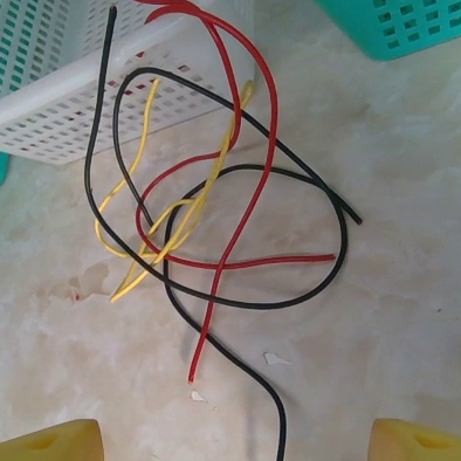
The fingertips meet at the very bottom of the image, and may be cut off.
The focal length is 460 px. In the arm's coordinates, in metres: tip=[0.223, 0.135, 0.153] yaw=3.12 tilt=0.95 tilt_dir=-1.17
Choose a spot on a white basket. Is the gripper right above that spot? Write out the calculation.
White basket: at (11, 73)
Spot straight below the gripper: (390, 446)
Gap right in the picture ≈ -0.261 m
Gap up in the picture ≈ 0.296 m
Picture right, in the arm's axes = (cos(yaw), sin(yaw)) = (cos(3.12), sin(3.12)) = (-1.000, 0.022)
Picture up, in the arm's axes = (-sin(yaw), cos(yaw)) = (-0.022, -1.000)
Move = gap right × picture right + gap up × picture up = -0.261 × (-1.000, 0.022) + 0.296 × (-0.022, -1.000) = (0.254, -0.302) m
New position = tip + move = (0.223, 0.135) + (0.254, -0.302) = (0.477, -0.167) m
Length of the move = √(0.254² + (-0.302)²) = 0.395 m
Lined up (within 0.02 m)? 0.395 ≥ 0.02, so no
